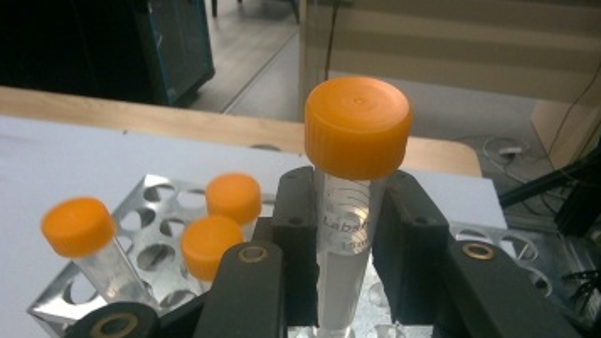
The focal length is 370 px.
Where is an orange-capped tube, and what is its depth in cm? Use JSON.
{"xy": [76, 224], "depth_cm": 12.4}
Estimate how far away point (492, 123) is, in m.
1.937
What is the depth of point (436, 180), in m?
0.363
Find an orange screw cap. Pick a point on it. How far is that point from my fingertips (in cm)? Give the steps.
Where the fingertips would meet: pixel (346, 223), depth ≈ 11.2 cm
Orange screw cap: pixel (212, 234), depth ≈ 12.2 cm
Ahead = object depth − fingertip depth = 12.2 − 11.2 = 1.0 cm
Right of the fingertips ≈ -4.4 cm
Down from the fingertips ≈ 0.4 cm
Total distance = √(ahead² + right² + down²) = √(1.0² + (-4.4)² + 0.4²) = 4.5 cm
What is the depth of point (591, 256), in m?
1.239
